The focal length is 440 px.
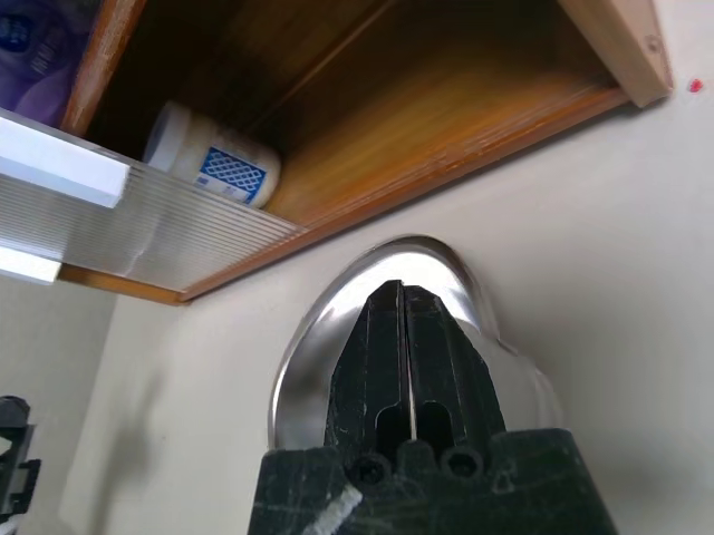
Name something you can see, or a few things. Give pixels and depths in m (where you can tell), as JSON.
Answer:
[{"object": "lilac pack", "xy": [32, 56]}, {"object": "squat white plastic jar", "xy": [213, 155], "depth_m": 0.335}]

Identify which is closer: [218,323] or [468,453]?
[468,453]

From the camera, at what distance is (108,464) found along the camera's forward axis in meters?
0.547

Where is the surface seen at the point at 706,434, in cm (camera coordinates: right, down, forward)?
(11.2, 5.2, 13.7)

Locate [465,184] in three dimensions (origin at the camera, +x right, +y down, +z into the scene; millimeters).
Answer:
(62, -46, 240)

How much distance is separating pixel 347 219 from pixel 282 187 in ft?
0.334

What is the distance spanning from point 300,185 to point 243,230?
60mm

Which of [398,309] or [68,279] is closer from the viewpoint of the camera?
[398,309]

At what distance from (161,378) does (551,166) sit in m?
0.465

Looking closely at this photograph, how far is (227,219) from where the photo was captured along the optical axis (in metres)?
0.301

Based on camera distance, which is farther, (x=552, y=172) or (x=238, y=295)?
(x=238, y=295)

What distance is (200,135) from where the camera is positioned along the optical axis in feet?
1.085

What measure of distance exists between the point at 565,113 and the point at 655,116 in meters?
0.034

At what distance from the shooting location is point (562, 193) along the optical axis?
19.7cm

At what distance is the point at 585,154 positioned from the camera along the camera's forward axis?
7.65 inches

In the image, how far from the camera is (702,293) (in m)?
0.149

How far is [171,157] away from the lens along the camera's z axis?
31.8 centimetres

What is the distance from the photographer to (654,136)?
0.174 meters
